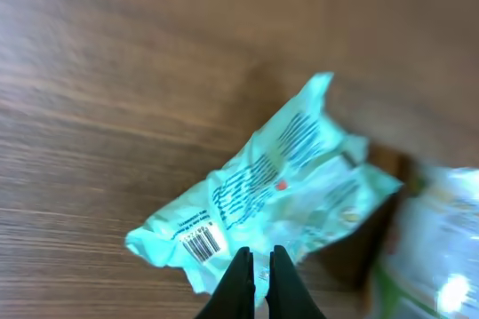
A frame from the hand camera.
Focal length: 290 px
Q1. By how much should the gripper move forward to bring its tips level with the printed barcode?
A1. Approximately 1.4 inches.

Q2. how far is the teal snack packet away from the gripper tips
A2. Approximately 1.8 inches.

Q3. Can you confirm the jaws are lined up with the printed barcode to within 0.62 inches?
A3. Nope.

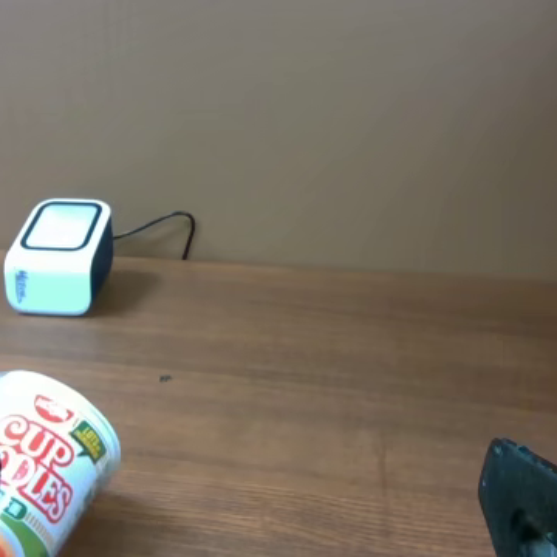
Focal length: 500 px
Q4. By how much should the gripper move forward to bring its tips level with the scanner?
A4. Approximately 15.3 inches.

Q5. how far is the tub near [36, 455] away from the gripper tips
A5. Approximately 7.2 inches.

